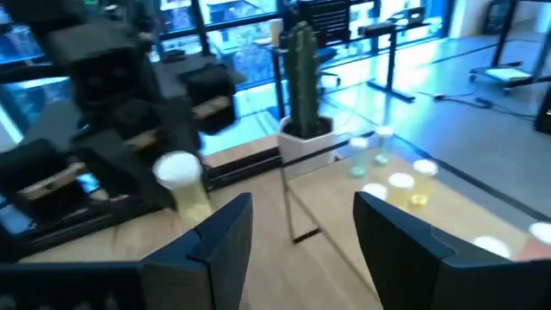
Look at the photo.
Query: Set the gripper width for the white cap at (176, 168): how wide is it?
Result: 1.2 inches
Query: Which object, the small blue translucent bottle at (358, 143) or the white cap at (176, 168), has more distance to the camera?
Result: the small blue translucent bottle
